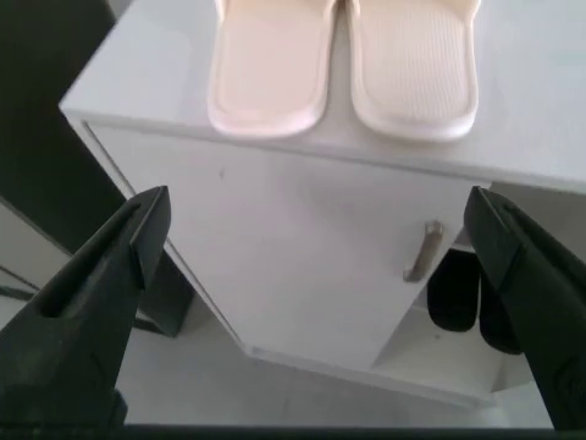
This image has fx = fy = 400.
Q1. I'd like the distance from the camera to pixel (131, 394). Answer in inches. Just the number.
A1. 38.5

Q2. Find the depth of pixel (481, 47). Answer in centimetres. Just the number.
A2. 33.9

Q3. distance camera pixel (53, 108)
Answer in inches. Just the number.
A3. 21.0

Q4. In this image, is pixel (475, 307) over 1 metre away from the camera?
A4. No.

